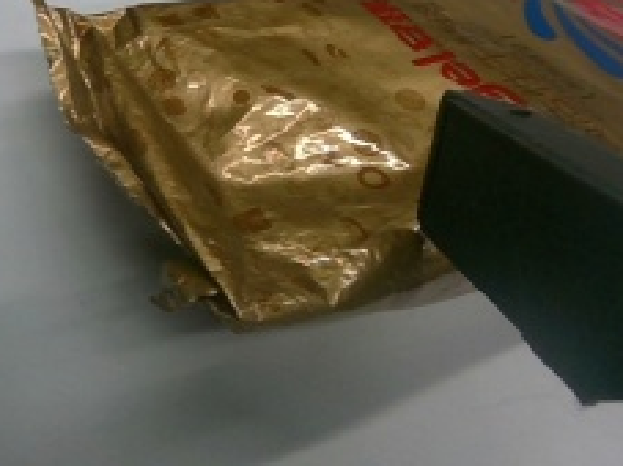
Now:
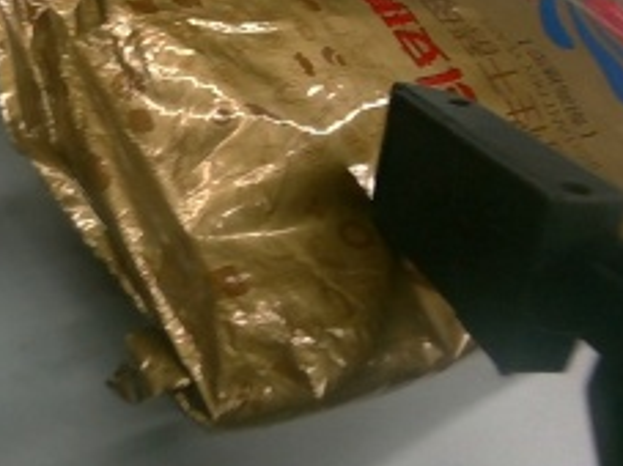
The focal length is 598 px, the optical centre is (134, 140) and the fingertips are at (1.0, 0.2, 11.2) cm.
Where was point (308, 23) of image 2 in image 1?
[312, 25]
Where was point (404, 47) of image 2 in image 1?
[400, 37]
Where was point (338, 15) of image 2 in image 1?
[339, 17]
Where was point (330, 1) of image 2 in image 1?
[331, 7]
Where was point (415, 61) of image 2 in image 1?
[411, 47]
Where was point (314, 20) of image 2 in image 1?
[317, 23]
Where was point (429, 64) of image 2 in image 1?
[424, 48]
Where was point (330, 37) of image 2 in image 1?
[332, 35]
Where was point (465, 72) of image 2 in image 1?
[458, 54]
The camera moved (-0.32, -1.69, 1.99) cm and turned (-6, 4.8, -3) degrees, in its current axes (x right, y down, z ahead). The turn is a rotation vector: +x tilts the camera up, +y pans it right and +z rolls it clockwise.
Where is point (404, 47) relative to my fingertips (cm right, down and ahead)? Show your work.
In image 1: (400, 37)
Lens distortion: small
Without the rotation = (400, 37) rotated by (6, -4.8, 3) degrees = (354, -12)
Disparity in y = -12 - 47 = -59 px
Pixels from centre = -12 - 140 = -152 px
Depth = (focal length * move down - pixels from centre * move ahead) / disparity = (598 * (-1.69) - (-152) * 1.99) / (-59) = (-1010.62 - (-302.48)) / (-59) = -708.14 / (-59) = 12.0 cm
Right of the camera = (x - centre x) * depth / focal length = (404 - 134) * 12.0 / 598 = 5.4 cm
Down from the camera = (y - centre y) * depth / focal length = (47 - 140) * 12.0 / 598 = -1.9 cm
From the fingertips = (right, down, depth) - fingertips = (5.4, -1.9, 12.0) - (1.0, 0.2, 11.2) = (4.4, -2.1, 0.8) cm
If I closed now, would that point be between the fingertips? maybe
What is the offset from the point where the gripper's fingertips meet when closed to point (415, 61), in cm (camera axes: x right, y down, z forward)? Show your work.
In image 1: (411, 47)
Lens distortion: small
Without the rotation = (411, 47) rotated by (6, -4.8, 3) degrees = (363, -1)
Disparity in y = -1 - 61 = -62 px
Pixels from centre = -1 - 140 = -141 px
Depth = (focal length * move down - pixels from centre * move ahead) / disparity = (598 * (-1.69) - (-141) * 1.99) / (-62) = (-1010.62 - (-280.59)) / (-62) = -730.03 / (-62) = 11.8 cm
Right of the camera = (x - centre x) * depth / focal length = (415 - 134) * 11.8 / 598 = 5.5 cm
Down from the camera = (y - centre y) * depth / focal length = (61 - 140) * 11.8 / 598 = -1.6 cm
From the fingertips = (right, down, depth) - fingertips = (5.5, -1.6, 11.8) - (1.0, 0.2, 11.2) = (4.5, -1.8, 0.6) cm
If I closed now, would that point be between the fingertips? maybe
